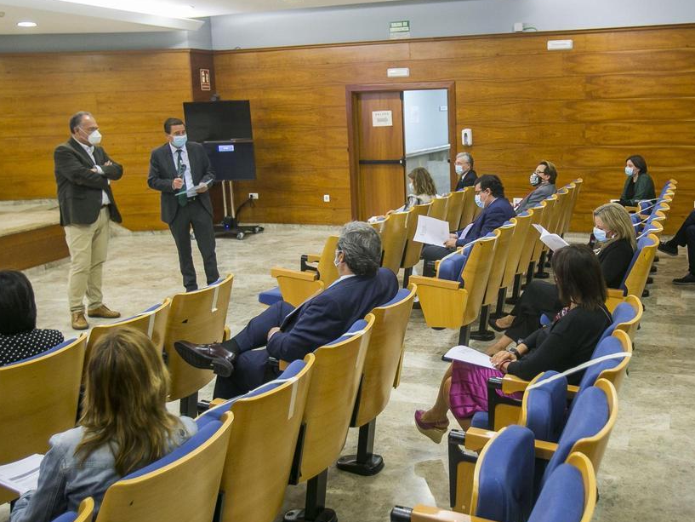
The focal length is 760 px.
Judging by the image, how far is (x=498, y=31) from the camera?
1000 cm

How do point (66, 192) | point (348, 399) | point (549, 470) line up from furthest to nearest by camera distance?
point (66, 192), point (348, 399), point (549, 470)

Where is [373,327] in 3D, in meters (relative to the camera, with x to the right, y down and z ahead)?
(0.11, 0.28, 3.19)

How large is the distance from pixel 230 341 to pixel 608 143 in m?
7.27

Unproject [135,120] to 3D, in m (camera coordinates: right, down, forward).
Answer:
(-3.06, -2.04, 11.33)

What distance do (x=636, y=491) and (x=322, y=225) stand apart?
8.42 meters

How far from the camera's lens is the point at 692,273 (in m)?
7.06

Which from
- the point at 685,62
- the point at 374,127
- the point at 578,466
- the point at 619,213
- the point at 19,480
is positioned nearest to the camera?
the point at 578,466

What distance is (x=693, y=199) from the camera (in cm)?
943

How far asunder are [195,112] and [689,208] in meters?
6.72

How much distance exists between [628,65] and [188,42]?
6130mm

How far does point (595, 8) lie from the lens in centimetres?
941

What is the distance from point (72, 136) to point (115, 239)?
4.94 metres

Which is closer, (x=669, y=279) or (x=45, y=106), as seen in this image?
(x=669, y=279)

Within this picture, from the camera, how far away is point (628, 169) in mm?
8321

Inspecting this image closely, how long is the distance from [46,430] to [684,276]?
6.22m

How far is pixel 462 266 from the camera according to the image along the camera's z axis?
533cm

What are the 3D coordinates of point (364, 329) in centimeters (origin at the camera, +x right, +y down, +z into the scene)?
(7, 27, 299)

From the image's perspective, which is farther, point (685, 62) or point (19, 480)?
point (685, 62)

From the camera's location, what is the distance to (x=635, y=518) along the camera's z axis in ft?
10.1

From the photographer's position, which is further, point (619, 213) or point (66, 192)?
point (66, 192)

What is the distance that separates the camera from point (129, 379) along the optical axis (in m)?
2.09

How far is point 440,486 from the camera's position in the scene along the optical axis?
11.2 feet
